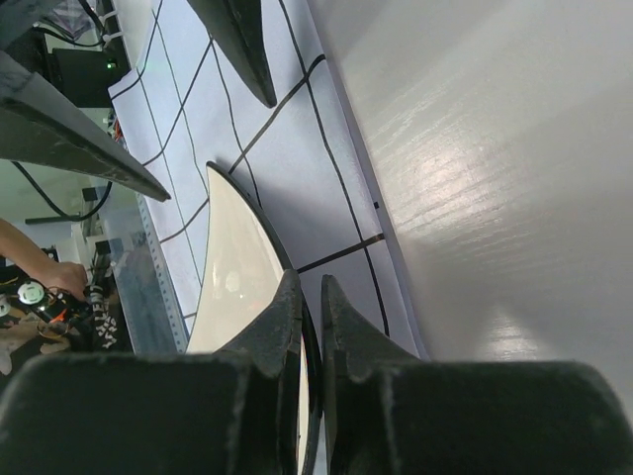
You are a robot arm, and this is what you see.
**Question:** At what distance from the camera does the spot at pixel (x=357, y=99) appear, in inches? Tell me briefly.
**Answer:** The camera is separated from the spot at pixel (x=357, y=99) by 6.2 inches.

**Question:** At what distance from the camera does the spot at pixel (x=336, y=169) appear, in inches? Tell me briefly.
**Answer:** The camera is separated from the spot at pixel (x=336, y=169) by 7.0 inches.

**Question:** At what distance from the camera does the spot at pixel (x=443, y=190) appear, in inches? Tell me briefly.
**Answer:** The camera is separated from the spot at pixel (x=443, y=190) by 5.3 inches.

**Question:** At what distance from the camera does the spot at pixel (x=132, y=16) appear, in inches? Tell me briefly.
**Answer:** The camera is separated from the spot at pixel (x=132, y=16) by 14.9 inches.

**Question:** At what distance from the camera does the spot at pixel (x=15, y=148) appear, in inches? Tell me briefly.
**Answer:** The camera is separated from the spot at pixel (x=15, y=148) by 4.4 inches.

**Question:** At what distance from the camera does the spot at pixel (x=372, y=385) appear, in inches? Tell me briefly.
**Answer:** The camera is separated from the spot at pixel (x=372, y=385) by 1.6 inches.

